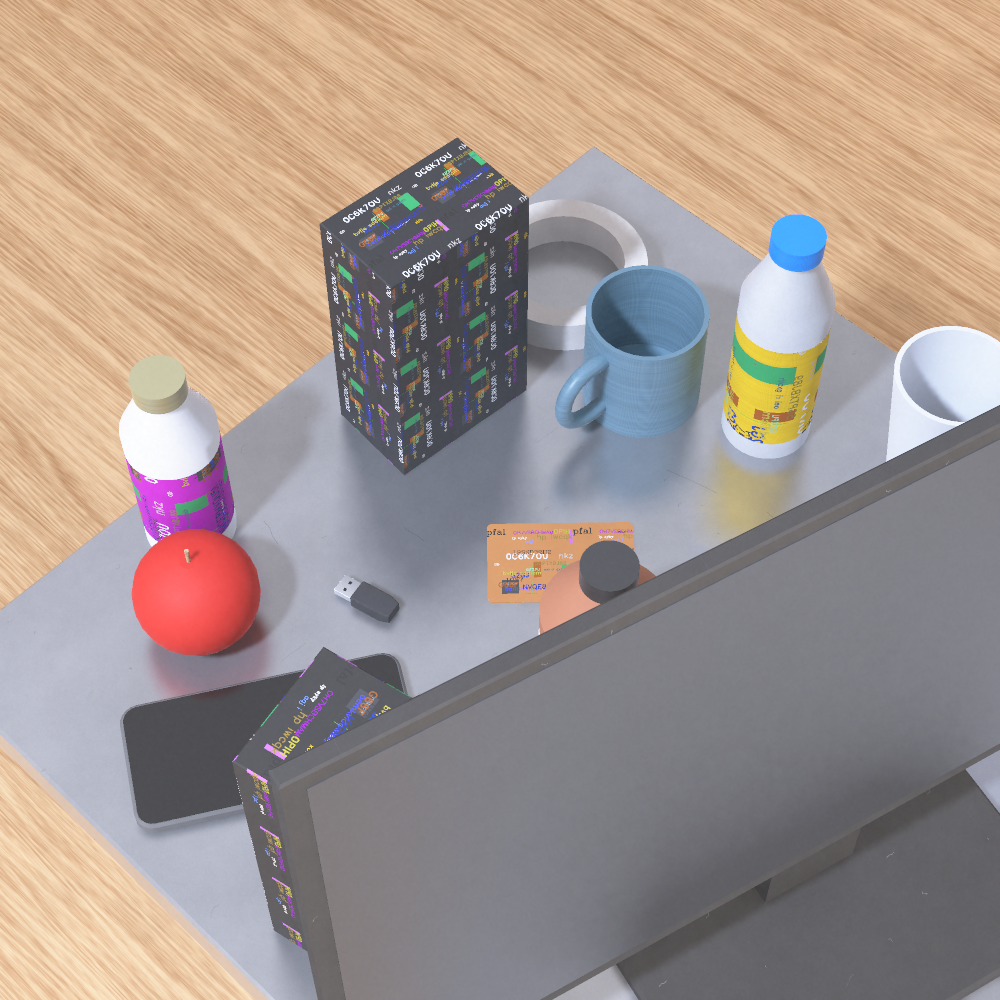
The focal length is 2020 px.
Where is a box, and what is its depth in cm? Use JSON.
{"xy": [429, 303], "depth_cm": 110.1}
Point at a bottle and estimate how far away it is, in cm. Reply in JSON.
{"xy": [779, 342], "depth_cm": 112.4}
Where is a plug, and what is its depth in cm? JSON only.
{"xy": [367, 599], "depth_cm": 114.9}
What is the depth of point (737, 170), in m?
2.329
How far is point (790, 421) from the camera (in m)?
1.187
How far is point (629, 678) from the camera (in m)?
0.719
